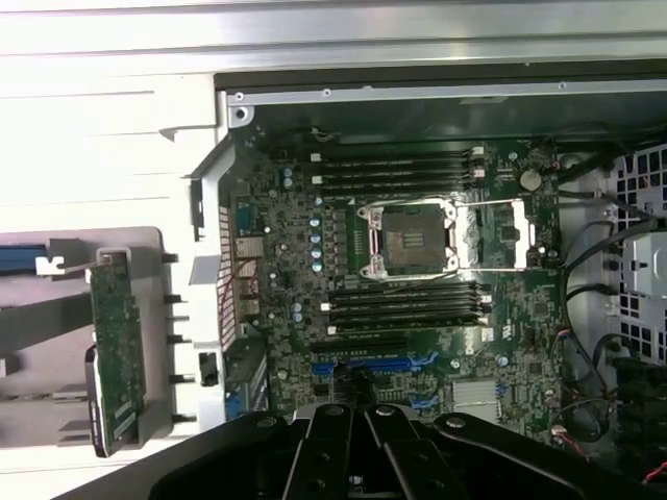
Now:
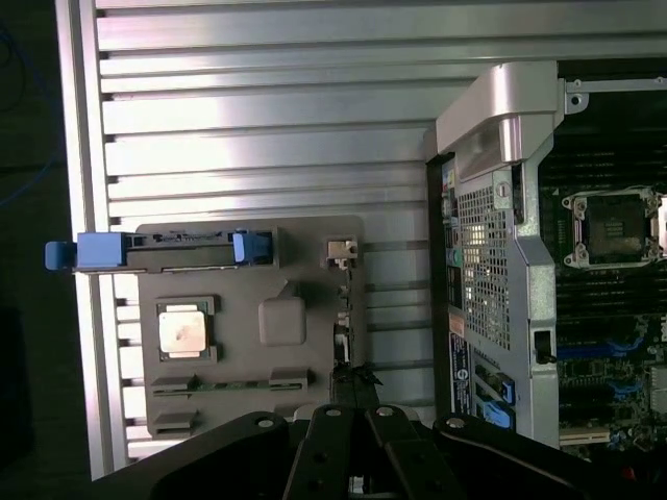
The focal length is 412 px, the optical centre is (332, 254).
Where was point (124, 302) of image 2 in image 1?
out of view
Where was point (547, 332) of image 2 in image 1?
[213, 354]
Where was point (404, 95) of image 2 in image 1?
hidden
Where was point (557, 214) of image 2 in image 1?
[352, 224]
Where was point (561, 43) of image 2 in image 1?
[364, 48]
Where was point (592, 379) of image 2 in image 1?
[393, 394]
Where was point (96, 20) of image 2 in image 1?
out of view
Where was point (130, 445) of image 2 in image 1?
out of view
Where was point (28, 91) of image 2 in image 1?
out of view
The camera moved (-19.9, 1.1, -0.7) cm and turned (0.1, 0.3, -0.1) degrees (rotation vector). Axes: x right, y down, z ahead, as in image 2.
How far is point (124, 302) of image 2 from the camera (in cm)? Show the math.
In image 1: out of view, so can't triangulate
Estimated depth: about 40.2 cm
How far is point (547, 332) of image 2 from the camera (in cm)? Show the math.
In image 1: (213, 354)
Lens distortion: small
With the camera's turn undone = (213, 354) rotated by (-0.1, -0.3, 0.1) degrees = (210, 355)
Disparity in x = 210 - 547 = -337 px
Pixels from centre = 210 - 332 = -122 px
Depth = (focal length * move right - pixels from centre * move ahead) / disparity = (412 * (-19.9) - (-122) * (-0.7)) / (-337) = (-8198.8 - 85.4) / (-337) = -8284.2 / (-337) = 24.6 cm
